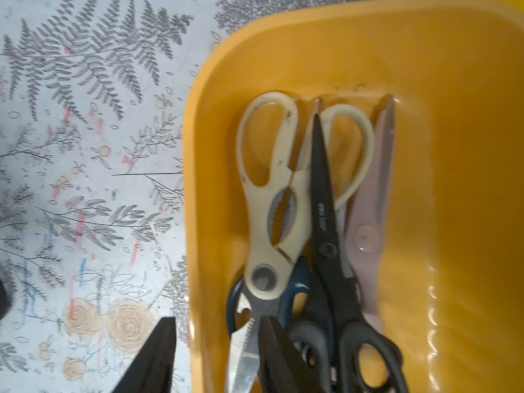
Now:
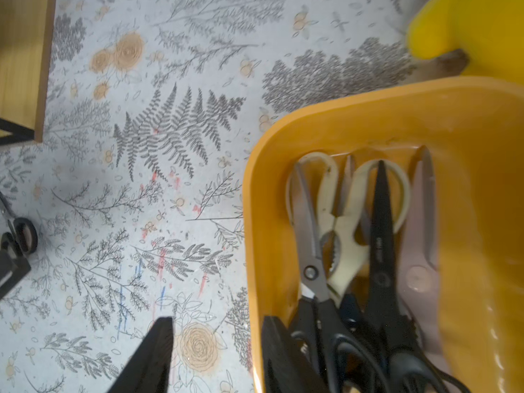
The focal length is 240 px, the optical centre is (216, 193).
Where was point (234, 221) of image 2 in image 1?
[175, 177]
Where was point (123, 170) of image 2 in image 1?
[22, 104]
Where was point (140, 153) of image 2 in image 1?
[45, 82]
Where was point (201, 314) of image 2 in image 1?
[133, 288]
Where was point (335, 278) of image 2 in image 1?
[288, 242]
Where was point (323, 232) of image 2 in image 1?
[278, 189]
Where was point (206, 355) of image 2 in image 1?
[139, 334]
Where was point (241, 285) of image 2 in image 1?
[181, 253]
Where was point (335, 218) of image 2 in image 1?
[293, 173]
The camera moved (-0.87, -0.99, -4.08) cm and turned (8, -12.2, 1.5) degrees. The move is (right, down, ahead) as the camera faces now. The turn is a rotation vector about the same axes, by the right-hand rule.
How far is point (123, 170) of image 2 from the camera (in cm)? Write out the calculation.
In image 1: (22, 104)
Lens distortion: small, but non-square pixels can throw off triangulation
Depth ≈ 26.9 cm
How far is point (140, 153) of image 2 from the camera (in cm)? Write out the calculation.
In image 1: (45, 82)
Lens distortion: small, but non-square pixels can throw off triangulation
Depth ≈ 26.4 cm
